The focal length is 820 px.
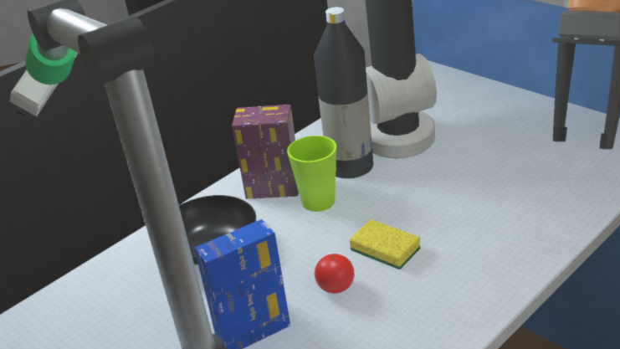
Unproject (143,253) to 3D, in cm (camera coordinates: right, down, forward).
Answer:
(-28.2, 13.3, 138.1)

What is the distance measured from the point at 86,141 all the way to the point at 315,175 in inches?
21.74

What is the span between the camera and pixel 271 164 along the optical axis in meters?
1.432

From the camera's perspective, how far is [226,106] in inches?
75.08

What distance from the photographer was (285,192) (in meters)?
1.464

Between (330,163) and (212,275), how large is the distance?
36.8cm

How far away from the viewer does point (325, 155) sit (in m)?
1.427

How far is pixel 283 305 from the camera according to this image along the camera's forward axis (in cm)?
117.1

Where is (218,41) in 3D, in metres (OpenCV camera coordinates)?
(-0.204, -0.298, 1.824)

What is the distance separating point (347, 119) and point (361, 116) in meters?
0.026

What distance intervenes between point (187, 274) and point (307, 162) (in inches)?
18.56

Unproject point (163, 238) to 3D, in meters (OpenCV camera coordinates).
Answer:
(-0.159, 0.070, 0.886)

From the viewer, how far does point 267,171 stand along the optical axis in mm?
1442

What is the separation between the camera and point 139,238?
55.79 inches

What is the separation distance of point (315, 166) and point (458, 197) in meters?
0.260

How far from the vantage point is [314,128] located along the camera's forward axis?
1660 mm

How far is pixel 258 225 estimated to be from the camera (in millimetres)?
1119
